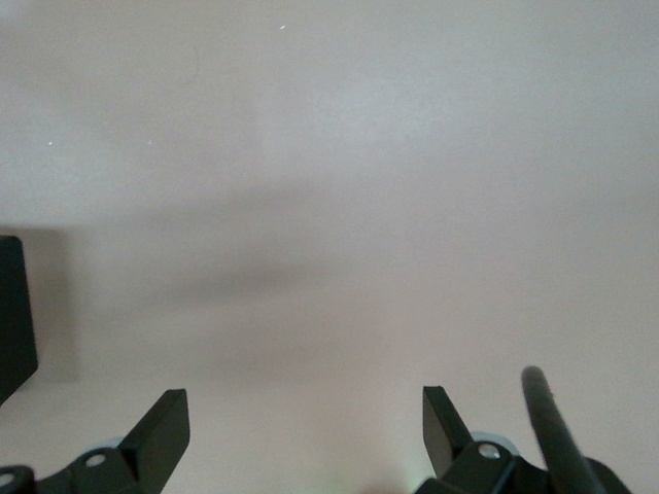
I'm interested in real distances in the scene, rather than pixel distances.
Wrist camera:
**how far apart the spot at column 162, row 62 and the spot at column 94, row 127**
Roughly 13.5 cm.

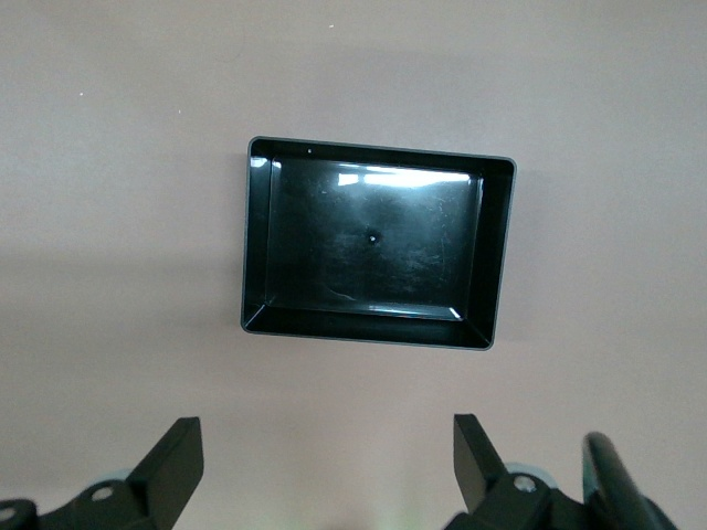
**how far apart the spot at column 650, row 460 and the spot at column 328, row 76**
Roughly 77.7 cm.

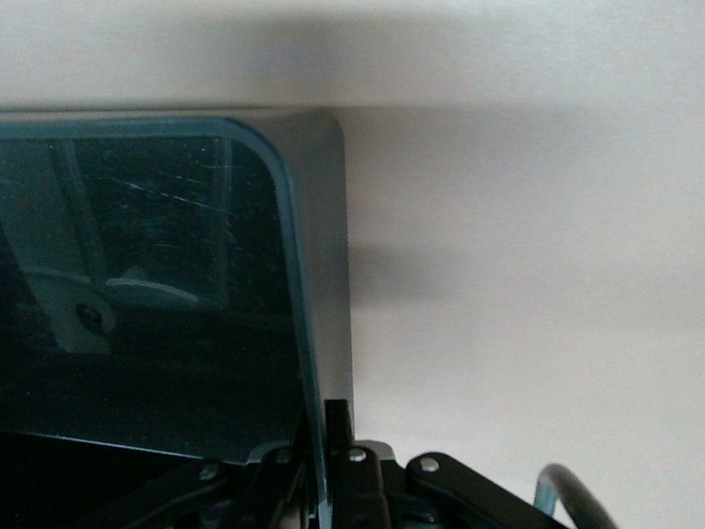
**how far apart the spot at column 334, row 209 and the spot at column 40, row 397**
Roughly 22.1 cm.

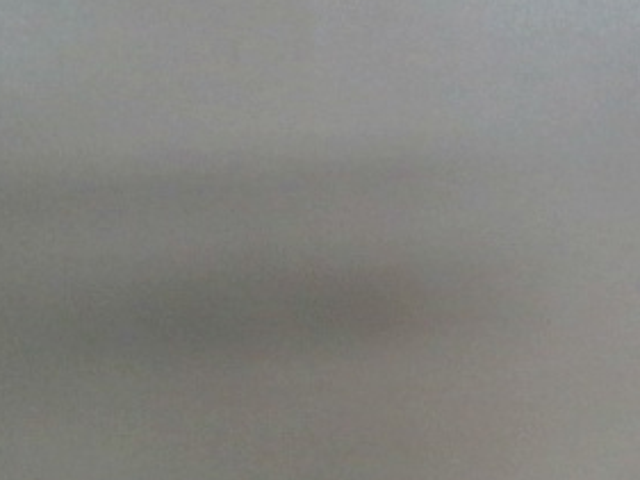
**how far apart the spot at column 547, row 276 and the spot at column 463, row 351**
Roughly 8.3 cm.

